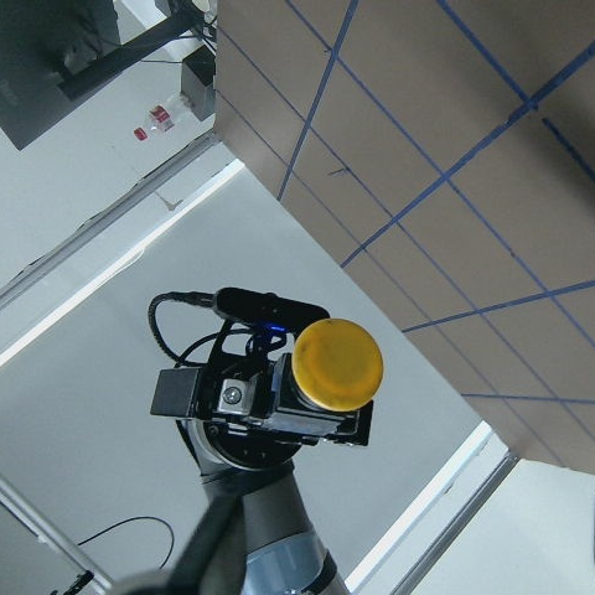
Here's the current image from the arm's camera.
Q1. Is the cap at (337,358) positioned less than 0.2 meters from the arm's fingertips?
A1. Yes

